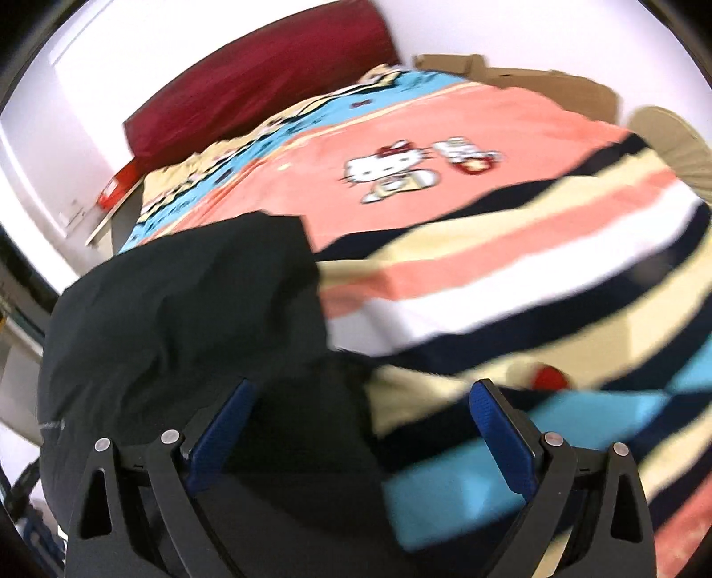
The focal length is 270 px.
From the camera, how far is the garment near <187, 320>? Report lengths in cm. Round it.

13 centimeters.

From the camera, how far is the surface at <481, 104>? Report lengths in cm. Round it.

44 centimeters.

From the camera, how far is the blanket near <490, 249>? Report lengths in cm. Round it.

22 centimeters.

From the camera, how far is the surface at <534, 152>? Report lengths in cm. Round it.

29 centimeters.

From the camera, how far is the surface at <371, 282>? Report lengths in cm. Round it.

24 centimeters.

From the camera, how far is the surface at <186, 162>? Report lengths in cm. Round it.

101 centimeters.

